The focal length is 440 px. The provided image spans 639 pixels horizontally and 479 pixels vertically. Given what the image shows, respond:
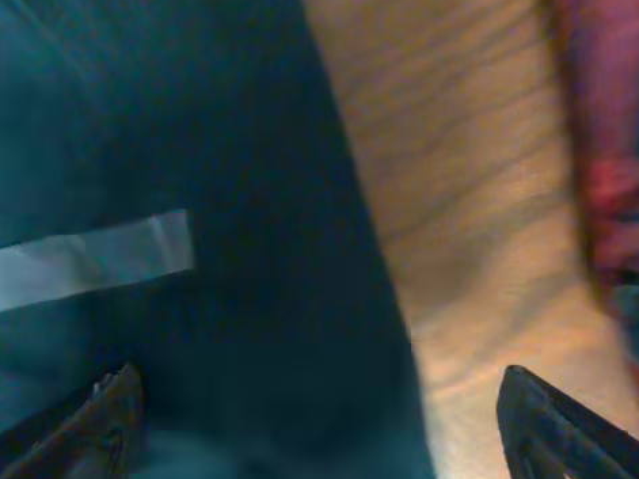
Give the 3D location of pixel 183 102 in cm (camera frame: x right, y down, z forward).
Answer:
(-3.8, -3.8, 12.2)

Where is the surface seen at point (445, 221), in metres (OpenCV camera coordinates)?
(0.037, -0.005, 0.128)

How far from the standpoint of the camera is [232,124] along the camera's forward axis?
123mm

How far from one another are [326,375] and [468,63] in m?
0.10

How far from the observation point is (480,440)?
13.1 cm

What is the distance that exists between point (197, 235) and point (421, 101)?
7.4cm

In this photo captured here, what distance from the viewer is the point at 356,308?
12.8cm

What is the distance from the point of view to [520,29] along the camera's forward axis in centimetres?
12.5

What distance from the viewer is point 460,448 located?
0.13m

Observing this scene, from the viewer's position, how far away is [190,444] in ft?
0.41

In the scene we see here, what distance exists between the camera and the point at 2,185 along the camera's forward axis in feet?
0.39

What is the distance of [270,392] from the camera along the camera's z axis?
12.7 cm

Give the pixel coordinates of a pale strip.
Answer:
(40,278)

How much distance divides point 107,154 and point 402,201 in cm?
8.4
